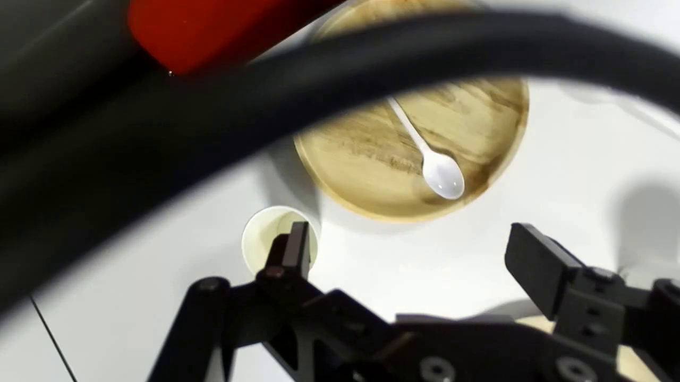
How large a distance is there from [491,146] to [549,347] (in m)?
0.355

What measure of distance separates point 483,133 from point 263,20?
0.346 metres

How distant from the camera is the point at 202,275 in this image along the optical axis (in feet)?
1.501

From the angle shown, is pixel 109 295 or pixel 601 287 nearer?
pixel 601 287

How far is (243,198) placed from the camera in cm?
44.8

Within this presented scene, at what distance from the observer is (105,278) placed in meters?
0.474

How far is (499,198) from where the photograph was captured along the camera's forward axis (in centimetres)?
40.9

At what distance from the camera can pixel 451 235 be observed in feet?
1.369

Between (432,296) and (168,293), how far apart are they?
0.329 metres

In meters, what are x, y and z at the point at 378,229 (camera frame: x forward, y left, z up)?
(0.428, -0.052, -0.047)

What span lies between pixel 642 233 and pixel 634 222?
0.049 feet

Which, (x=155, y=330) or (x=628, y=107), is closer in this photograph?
(x=628, y=107)

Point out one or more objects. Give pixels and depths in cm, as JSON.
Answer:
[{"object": "white spoon", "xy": [438, 170], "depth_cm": 40.5}]

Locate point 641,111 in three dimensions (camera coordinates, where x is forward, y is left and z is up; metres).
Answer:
(0.387, -0.326, 0.084)

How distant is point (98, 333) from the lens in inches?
18.87

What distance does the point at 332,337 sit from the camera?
84 mm

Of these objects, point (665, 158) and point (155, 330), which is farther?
point (155, 330)

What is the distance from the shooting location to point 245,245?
36.1cm
